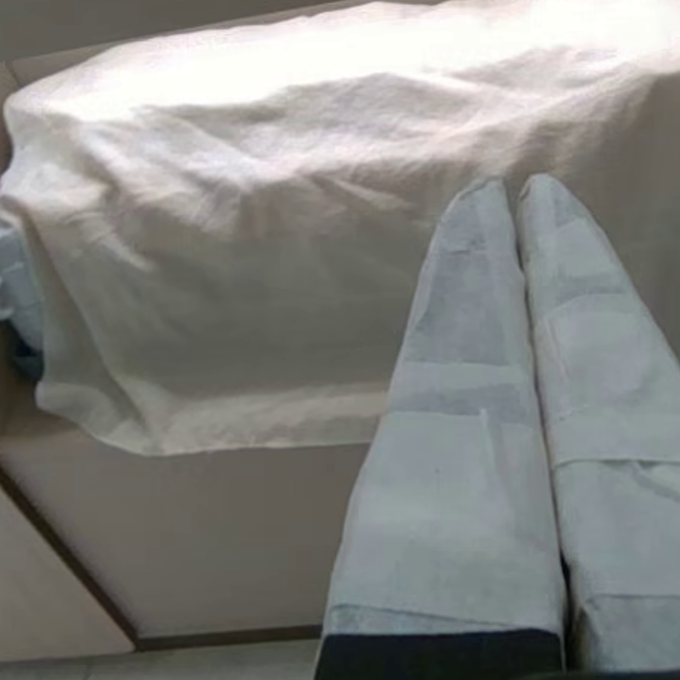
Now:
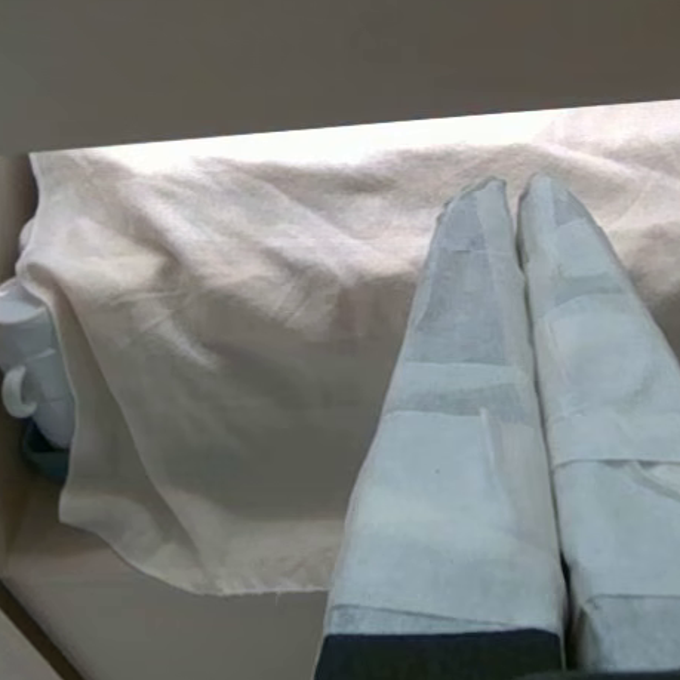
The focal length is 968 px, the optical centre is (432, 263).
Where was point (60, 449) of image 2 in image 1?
[36, 352]
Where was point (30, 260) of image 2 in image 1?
[3, 193]
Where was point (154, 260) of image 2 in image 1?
[99, 187]
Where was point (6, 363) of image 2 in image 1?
out of view
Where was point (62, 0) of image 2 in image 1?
out of view
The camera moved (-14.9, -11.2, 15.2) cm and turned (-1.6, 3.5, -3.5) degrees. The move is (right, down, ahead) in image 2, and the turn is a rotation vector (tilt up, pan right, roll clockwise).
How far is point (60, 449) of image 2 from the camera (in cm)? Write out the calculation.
In image 1: (36, 352)
Lens distortion: small
With the camera's turn undone = (36, 352) rotated by (1.6, -3.5, 3.5) degrees = (-38, 300)
Parallax in y = 300 - 449 = -149 px
Pixels from centre = 300 - 263 = 37 px
Depth = (focal length * move down - pixels from centre * move ahead) / parallax = (968 * (-11.2) - 37 * 15.2) / (-149) = (-10841.6 - 562.4) / (-149) = -11404 / (-149) = 76.5 cm
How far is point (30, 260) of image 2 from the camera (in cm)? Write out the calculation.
In image 1: (3, 193)
Lens distortion: small
With the camera's turn undone = (3, 193) rotated by (1.6, -3.5, 3.5) degrees = (-65, 134)
Parallax in y = 134 - 260 = -126 px
Pixels from centre = 134 - 263 = -129 px
Depth = (focal length * move down - pixels from centre * move ahead) / parallax = (968 * (-11.2) - (-129) * 15.2) / (-126) = (-10841.6 - (-1960.8)) / (-126) = -8880.8 / (-126) = 70.5 cm
